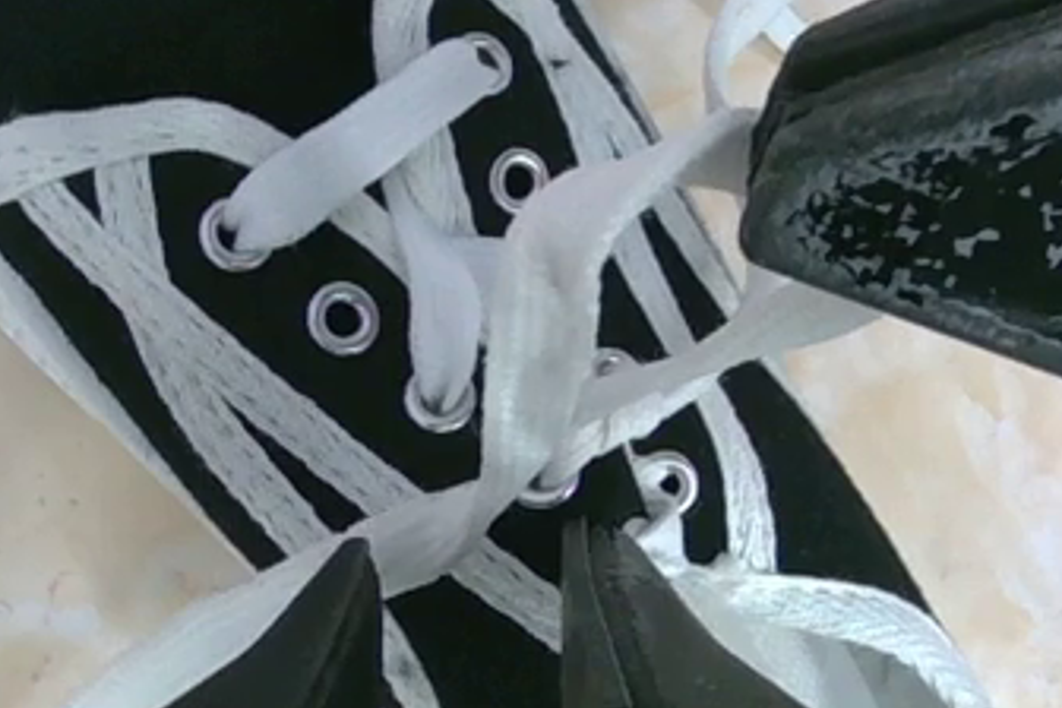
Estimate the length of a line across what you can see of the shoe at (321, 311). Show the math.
Real span: about 8.2 cm
Opposite edges: (142, 453), (621, 75)
Span in pixels = sqrt((621 - 142)^2 + (453 - 75)^2) = 610 px
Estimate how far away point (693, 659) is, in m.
0.107
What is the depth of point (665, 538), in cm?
16.1
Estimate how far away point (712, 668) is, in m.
0.105
